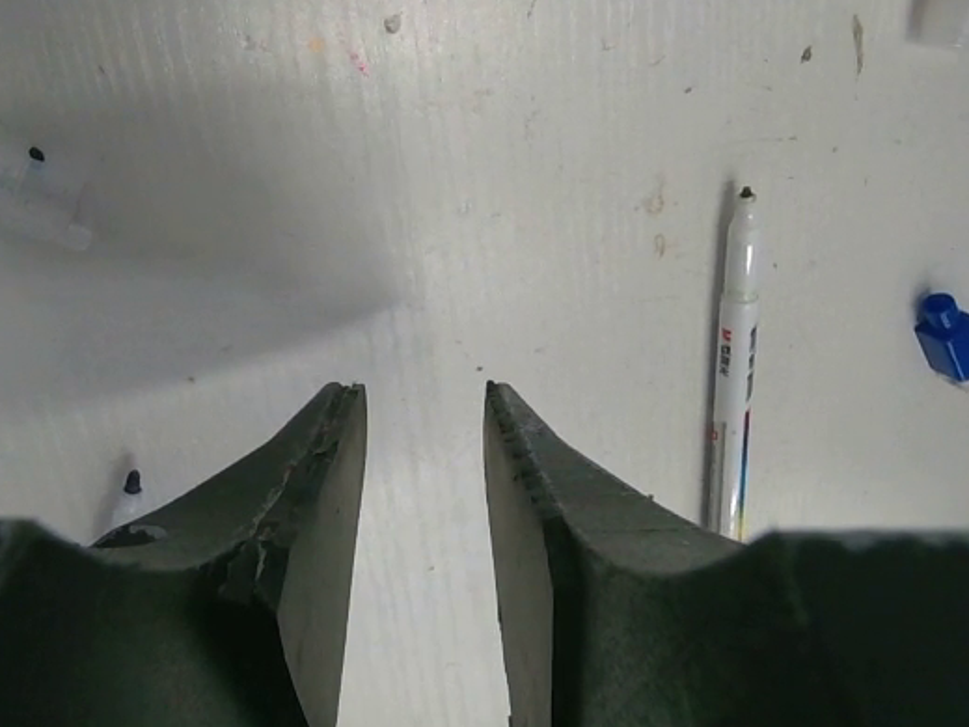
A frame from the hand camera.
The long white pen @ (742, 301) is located 10.4 cm from the end effector's fingertips.
